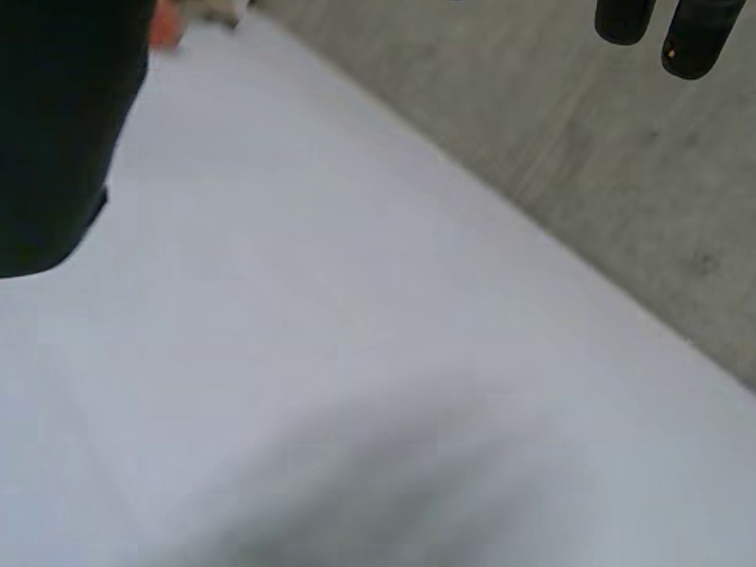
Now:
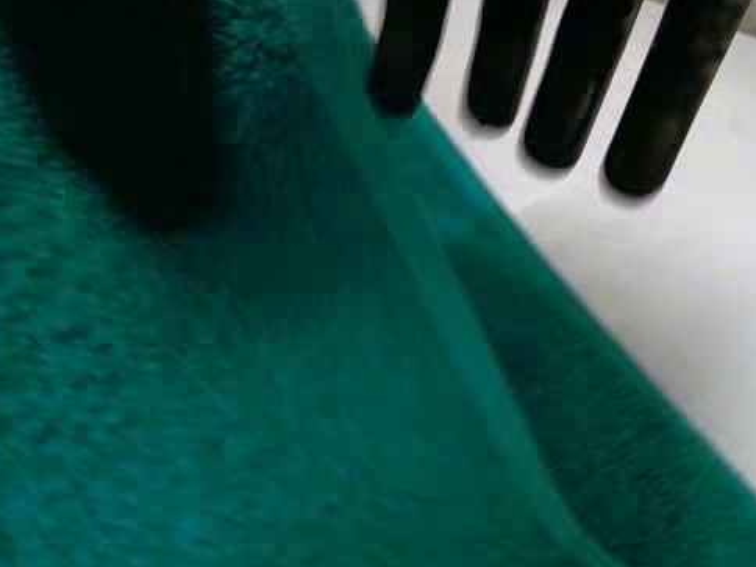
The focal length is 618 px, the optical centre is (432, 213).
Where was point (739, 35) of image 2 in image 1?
[512, 210]
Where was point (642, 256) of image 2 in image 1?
[326, 358]
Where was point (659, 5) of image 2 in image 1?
[460, 168]
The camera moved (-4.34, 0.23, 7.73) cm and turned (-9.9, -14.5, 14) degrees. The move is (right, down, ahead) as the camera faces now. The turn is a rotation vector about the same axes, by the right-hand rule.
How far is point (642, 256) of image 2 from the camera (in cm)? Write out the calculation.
Same point in image 1: (326, 358)
Lens distortion: small
With the camera's turn undone = (326, 358) rotated by (9.9, 14.5, -14) degrees = (507, 250)
Shift in x = 507 − 642 = -135 px
Pixels from centre = 507 − 432 = 75 px
Depth = (focal length × move right − pixels from centre × move ahead) / shift = (618 × (-4.34) − 75 × 7.73) / (-135) = (-2682.12 − 579.75) / (-135) = -3261.87 / (-135) = 24.2 cm
